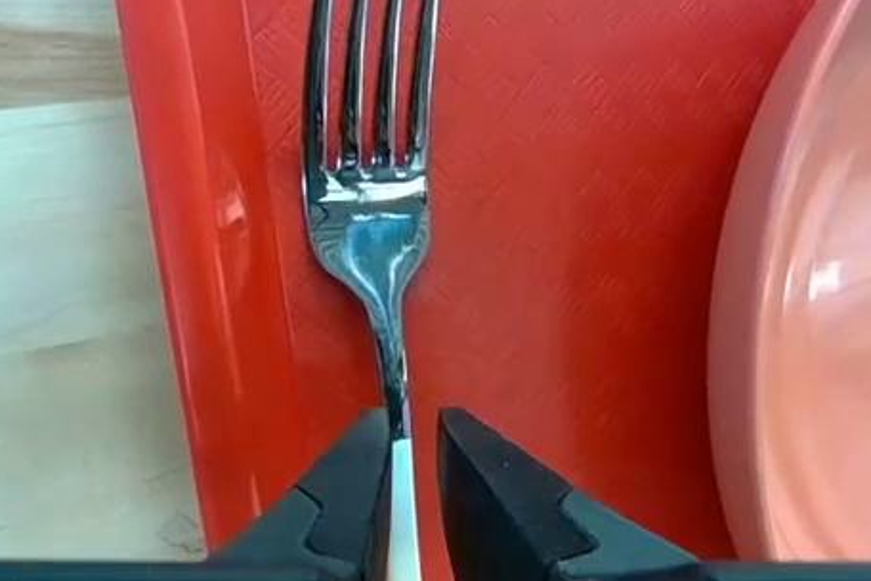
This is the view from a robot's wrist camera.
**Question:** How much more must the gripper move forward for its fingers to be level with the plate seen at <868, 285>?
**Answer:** 61 mm

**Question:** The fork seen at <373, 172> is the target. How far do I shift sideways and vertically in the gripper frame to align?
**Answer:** left: 8 mm and up: 42 mm

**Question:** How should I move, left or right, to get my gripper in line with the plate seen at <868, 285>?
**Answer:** right

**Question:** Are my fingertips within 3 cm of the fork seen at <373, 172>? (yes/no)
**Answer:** no

